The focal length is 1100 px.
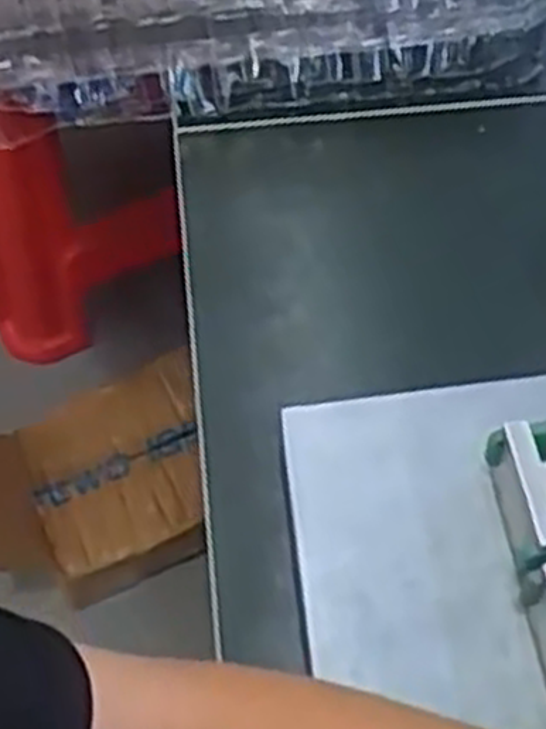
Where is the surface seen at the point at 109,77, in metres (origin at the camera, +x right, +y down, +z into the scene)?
(-0.095, -0.166, 0.637)

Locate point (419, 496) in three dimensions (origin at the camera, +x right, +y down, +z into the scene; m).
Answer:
(0.064, 0.056, 0.491)

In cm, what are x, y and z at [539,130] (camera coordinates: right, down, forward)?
(16.0, -13.9, 63.8)

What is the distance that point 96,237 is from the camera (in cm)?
131.4

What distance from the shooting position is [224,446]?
1.779 ft

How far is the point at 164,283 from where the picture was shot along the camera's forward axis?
1341mm

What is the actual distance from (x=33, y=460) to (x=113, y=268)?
0.246 meters

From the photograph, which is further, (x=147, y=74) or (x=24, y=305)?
(x=24, y=305)

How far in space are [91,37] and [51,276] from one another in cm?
76.6

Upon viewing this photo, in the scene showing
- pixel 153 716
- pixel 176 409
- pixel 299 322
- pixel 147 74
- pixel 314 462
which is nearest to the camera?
pixel 153 716

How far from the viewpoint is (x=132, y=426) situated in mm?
1250

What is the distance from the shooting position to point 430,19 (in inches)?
23.94

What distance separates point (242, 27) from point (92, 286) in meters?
0.778

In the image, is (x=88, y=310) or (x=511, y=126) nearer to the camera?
(x=511, y=126)

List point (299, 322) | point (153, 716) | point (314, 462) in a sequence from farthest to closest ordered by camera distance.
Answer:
point (299, 322)
point (314, 462)
point (153, 716)

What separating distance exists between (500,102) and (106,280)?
781 millimetres

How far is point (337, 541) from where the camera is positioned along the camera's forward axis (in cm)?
47.4

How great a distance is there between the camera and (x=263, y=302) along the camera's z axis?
1.870 feet

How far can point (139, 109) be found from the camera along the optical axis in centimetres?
65.5

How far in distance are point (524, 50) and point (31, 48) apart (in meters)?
0.289

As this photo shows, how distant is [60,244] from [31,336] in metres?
0.149

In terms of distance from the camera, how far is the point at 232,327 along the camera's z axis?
0.567 metres

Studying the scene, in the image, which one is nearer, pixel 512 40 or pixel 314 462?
pixel 314 462
